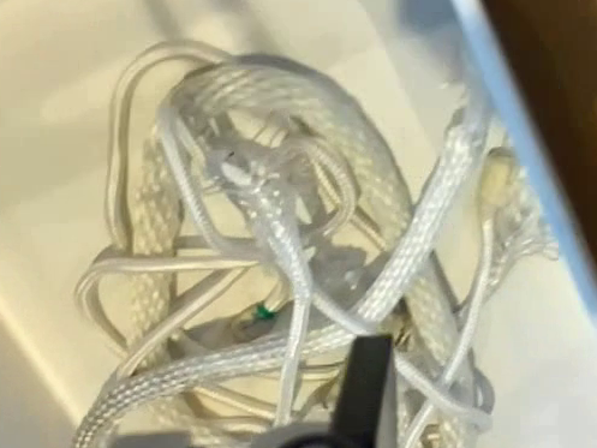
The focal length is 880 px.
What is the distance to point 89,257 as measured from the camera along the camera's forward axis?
432 millimetres

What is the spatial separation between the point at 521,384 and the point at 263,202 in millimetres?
151

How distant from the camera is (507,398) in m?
0.420

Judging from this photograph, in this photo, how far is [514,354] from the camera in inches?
16.22

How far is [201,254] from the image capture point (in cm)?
41.7

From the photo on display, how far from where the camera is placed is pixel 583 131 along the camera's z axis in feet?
1.226

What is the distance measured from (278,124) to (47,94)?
98 mm

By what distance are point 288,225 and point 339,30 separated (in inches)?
3.48

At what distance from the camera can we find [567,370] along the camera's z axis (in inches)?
16.13

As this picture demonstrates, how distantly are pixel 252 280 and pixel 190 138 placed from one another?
0.071 meters

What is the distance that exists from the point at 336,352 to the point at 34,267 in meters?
0.144

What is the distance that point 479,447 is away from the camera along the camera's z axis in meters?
0.432

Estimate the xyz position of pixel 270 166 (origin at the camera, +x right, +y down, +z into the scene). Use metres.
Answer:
(-0.011, -0.025, 0.403)

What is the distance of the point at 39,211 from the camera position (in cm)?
43.0

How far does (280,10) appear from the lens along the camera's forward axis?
38.4 centimetres

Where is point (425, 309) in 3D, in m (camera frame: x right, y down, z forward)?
(0.057, 0.038, 0.392)

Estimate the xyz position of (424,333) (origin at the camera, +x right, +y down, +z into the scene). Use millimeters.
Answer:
(56, 49, 393)

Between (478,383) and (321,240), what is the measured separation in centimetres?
10.4
